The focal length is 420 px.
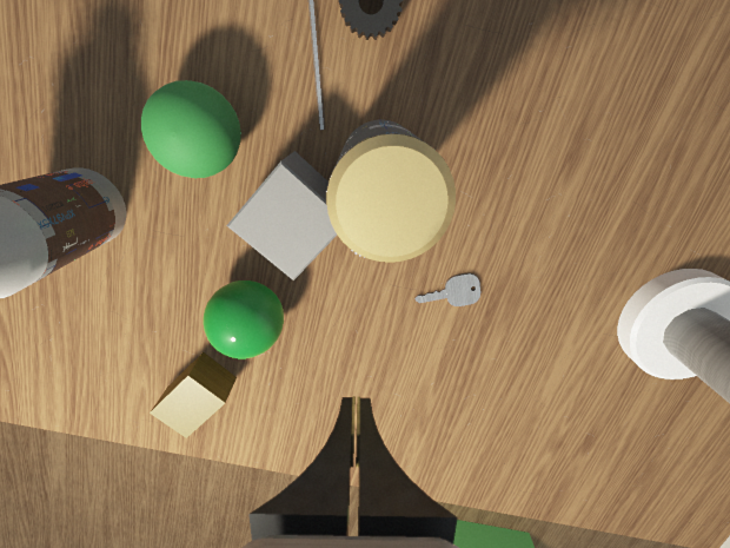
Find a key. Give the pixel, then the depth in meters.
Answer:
(456, 291), 0.328 meters

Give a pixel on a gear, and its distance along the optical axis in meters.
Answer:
[371, 21], 0.247 meters

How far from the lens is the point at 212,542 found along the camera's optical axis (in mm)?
1530

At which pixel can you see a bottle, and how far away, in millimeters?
(47, 225), 231 millimeters

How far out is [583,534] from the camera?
151.4cm

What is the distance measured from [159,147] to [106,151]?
0.083 m

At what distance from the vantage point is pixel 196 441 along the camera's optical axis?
1.277 ft

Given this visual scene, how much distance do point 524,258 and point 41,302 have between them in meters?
0.380

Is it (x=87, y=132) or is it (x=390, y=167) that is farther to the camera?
(x=87, y=132)

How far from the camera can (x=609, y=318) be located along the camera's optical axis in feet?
1.118

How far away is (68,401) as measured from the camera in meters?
0.372

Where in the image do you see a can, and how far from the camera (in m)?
(390, 193), 0.167 m

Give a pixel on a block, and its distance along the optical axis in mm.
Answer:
[287, 216], 253 mm

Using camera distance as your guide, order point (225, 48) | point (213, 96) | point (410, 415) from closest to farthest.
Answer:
point (213, 96)
point (225, 48)
point (410, 415)

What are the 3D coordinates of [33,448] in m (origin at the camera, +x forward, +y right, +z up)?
(1.359, -1.069, -0.562)

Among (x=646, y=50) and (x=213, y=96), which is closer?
(x=213, y=96)

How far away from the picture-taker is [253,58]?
0.880 ft

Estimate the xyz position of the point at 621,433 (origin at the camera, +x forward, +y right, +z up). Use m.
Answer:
(0.386, 0.234, -0.145)

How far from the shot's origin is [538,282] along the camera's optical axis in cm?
32.8

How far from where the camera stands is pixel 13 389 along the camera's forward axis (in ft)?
1.204

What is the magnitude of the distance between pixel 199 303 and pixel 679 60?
1.232 feet

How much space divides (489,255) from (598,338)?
4.83 inches

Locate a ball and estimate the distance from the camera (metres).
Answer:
(243, 319), 0.281 metres
